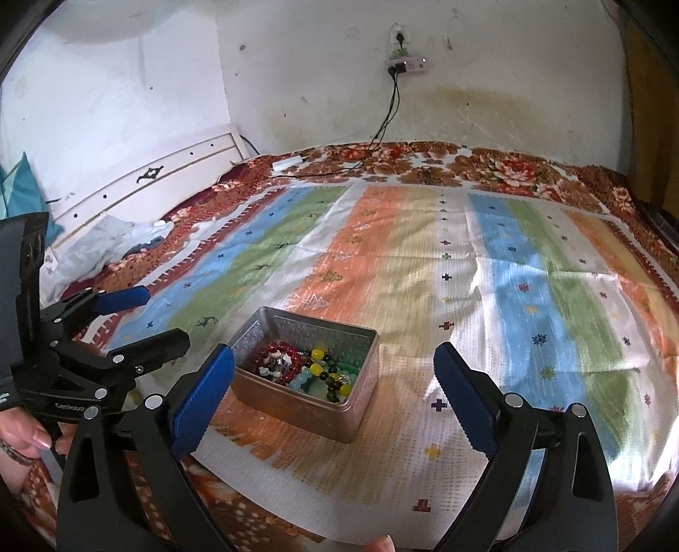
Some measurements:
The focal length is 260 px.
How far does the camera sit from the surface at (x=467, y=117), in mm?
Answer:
Depth: 849 millimeters.
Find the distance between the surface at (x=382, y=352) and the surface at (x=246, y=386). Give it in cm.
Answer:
Around 15.5 centimeters, point to point.
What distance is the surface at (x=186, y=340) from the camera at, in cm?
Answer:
13.4 centimeters or so.
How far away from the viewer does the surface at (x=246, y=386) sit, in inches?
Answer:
Estimated at 8.6 inches.
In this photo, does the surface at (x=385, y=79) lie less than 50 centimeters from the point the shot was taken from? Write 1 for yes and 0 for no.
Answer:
0
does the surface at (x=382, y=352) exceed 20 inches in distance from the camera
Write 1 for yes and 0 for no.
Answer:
0
